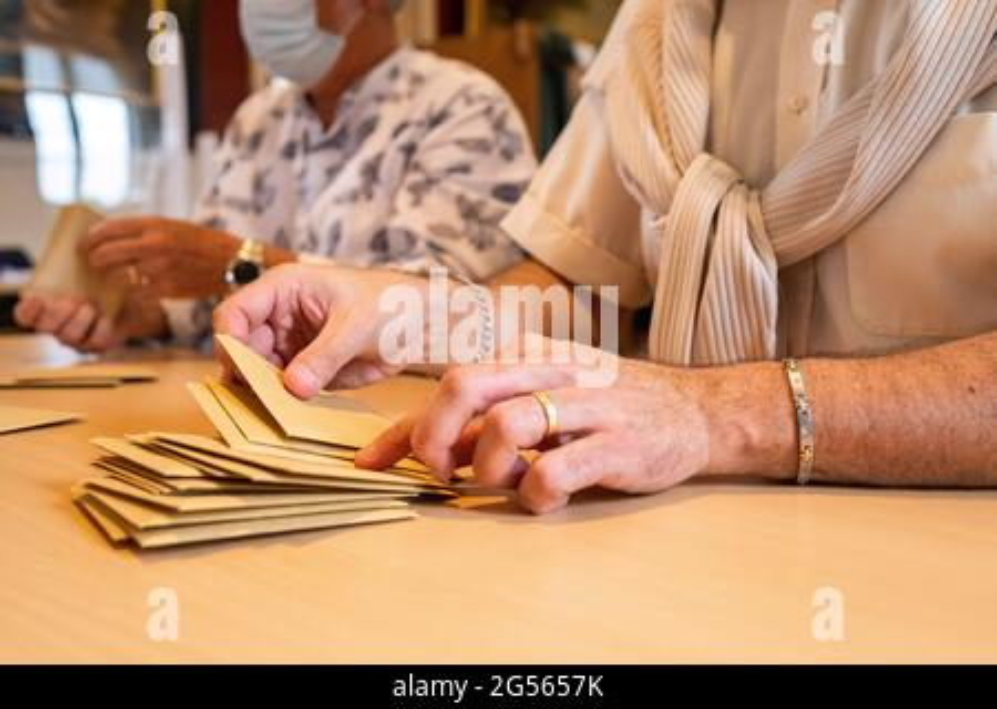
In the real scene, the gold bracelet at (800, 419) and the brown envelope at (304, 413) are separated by 23.7 cm, point to point.
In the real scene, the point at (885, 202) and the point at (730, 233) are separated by 8.9 cm, point to point.
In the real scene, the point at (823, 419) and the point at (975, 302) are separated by 15.9 cm, point to point.
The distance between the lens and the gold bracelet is 70.3 cm.
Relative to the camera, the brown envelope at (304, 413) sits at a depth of 71.2 cm.
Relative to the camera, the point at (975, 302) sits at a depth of 80.5 cm.
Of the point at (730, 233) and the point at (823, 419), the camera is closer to the point at (823, 419).
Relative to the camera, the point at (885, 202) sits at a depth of 81.8 cm.
